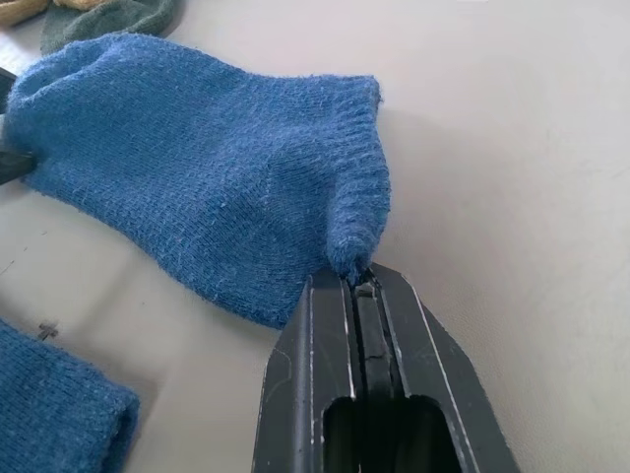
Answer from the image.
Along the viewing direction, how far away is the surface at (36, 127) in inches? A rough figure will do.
5 in
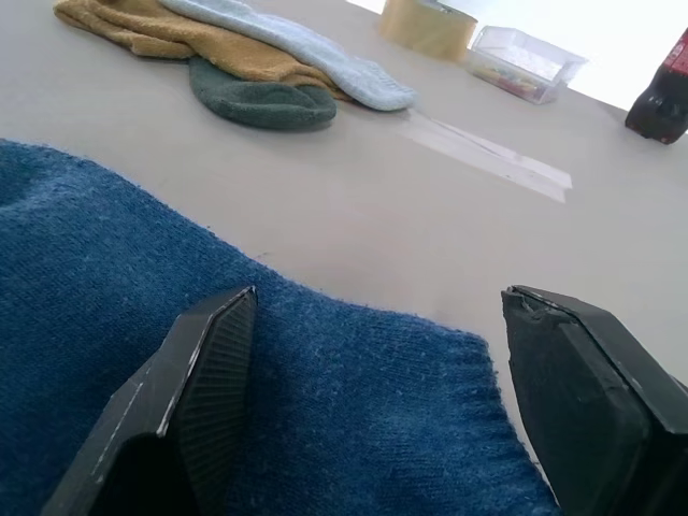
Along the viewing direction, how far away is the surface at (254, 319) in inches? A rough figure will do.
4 in
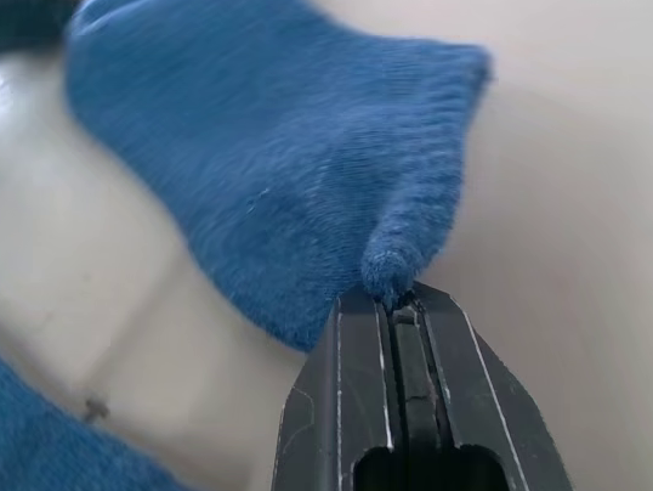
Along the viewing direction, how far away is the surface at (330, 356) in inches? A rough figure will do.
3 in
